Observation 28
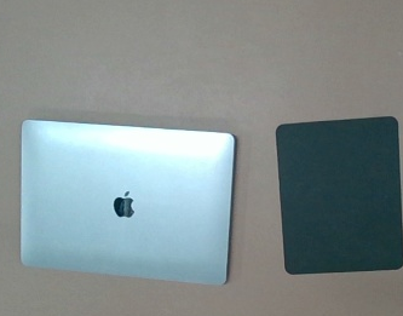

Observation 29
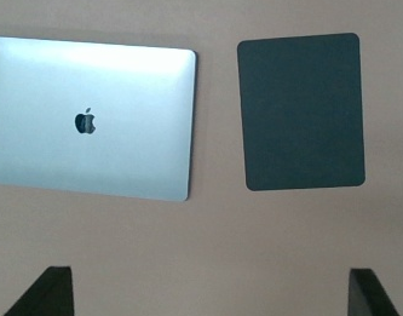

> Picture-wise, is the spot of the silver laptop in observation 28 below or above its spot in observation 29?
Below
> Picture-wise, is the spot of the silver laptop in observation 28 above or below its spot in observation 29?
Below
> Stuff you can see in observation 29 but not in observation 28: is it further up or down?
Down
